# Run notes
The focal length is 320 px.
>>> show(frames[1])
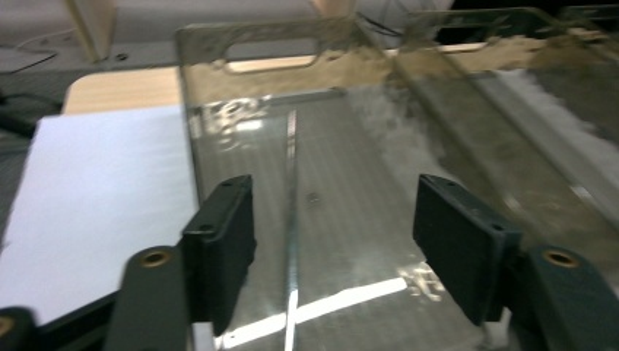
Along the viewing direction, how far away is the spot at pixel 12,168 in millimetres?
Around 1000 millimetres
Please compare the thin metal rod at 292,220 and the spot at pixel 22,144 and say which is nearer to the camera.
The thin metal rod at 292,220
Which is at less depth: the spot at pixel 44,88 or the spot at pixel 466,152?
The spot at pixel 466,152
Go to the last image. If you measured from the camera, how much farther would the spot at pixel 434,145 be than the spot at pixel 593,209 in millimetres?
Around 43 millimetres
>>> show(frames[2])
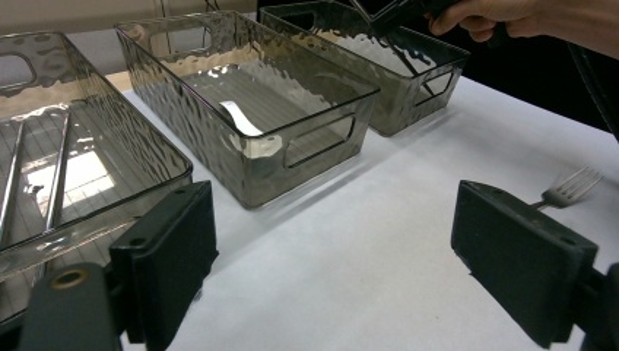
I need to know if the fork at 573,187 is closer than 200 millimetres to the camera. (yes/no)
No
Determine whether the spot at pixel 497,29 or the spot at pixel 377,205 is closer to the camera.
The spot at pixel 377,205
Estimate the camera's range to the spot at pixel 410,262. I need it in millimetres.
Around 248 millimetres
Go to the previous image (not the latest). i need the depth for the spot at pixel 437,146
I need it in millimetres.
Around 205 millimetres
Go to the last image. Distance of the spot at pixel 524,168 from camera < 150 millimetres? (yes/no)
No
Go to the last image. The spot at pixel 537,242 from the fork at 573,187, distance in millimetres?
Around 368 millimetres
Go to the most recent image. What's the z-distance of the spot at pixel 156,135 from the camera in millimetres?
Around 209 millimetres
